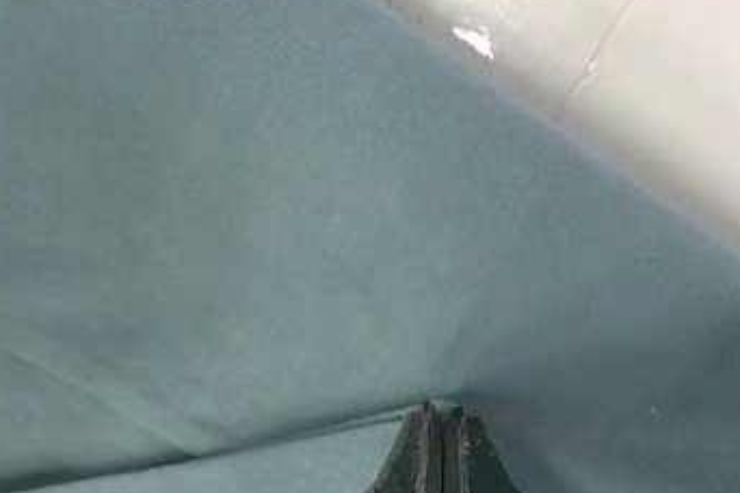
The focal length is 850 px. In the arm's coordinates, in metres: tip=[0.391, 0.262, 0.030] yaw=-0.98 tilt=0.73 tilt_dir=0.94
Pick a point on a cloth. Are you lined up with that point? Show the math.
Cloth: pixel (154, 219)
Spot straight below the gripper: (459, 424)
Gap right in the image ≈ -0.062 m
Gap up in the image ≈ 0.037 m
Image right, in the arm's axes = (cos(yaw), sin(yaw)) = (cos(-0.98), sin(-0.98)) = (0.557, -0.830)
Image up, in the arm's axes = (-sin(yaw), cos(yaw)) = (0.830, 0.557)
Move = gap right * image right + gap up * image up = -0.062 * (0.557, -0.830) + 0.037 * (0.830, 0.557) = (-0.004, 0.072) m
Target = tip + move = (0.391, 0.262) + (-0.004, 0.072) = (0.387, 0.334) m
Distance to move = sqrt((-0.004)^2 + 0.072^2) = 0.072 m
Lined up (within 0.02 m)? 0.072 >= 0.02, so no
